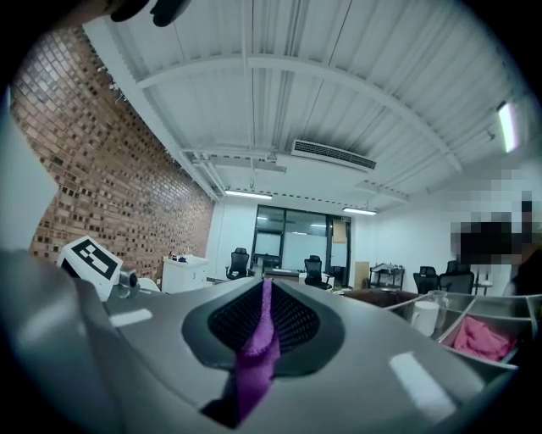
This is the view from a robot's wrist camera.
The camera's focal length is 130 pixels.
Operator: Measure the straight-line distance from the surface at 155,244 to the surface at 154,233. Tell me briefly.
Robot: Looks like 0.2 m.
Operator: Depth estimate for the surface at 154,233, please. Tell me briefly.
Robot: Depth: 1.7 m.
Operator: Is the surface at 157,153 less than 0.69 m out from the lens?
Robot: no
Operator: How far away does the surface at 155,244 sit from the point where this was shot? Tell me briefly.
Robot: Somewhere near 1.7 m.
